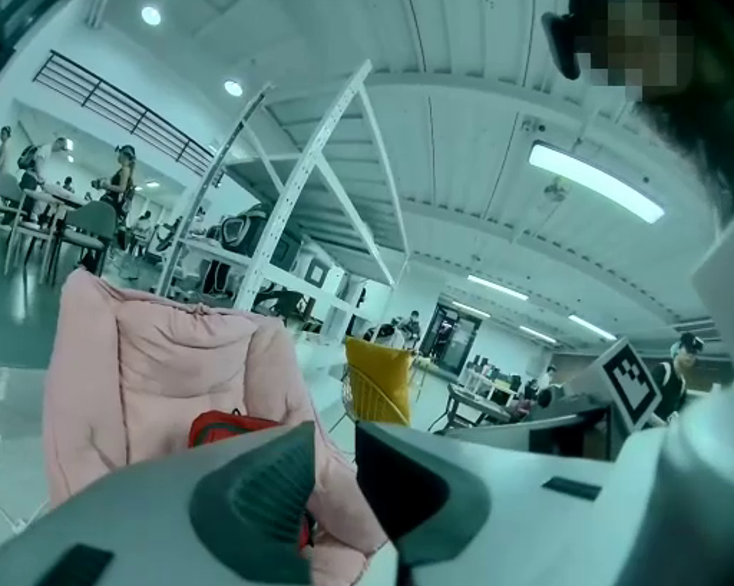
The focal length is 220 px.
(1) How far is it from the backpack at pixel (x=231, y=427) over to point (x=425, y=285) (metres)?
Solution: They're about 4.298m apart.
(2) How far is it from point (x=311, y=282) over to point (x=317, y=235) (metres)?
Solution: They're about 0.564m apart.
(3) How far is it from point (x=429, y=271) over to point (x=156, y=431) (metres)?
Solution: They're about 4.537m apart.
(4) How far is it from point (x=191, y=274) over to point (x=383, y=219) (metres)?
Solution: They're about 2.410m apart.
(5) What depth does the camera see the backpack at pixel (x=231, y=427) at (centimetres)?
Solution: Depth: 33.4cm.
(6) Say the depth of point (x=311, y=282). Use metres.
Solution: 1.189m or so.
